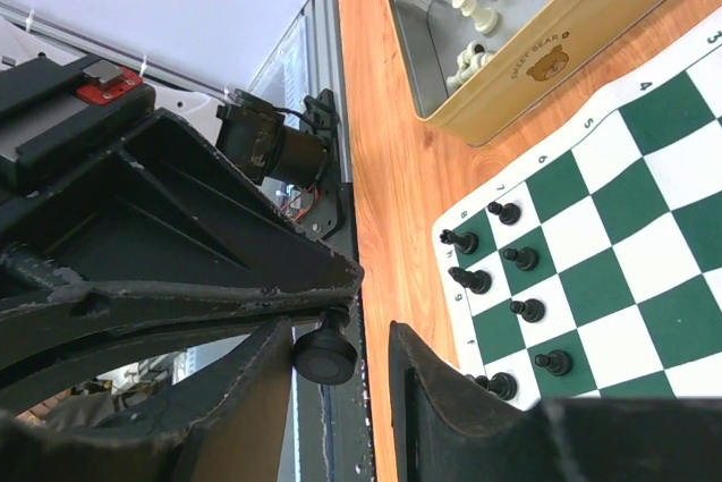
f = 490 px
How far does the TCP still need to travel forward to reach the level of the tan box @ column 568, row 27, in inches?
8.6
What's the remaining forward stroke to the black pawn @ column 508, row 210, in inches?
6.6
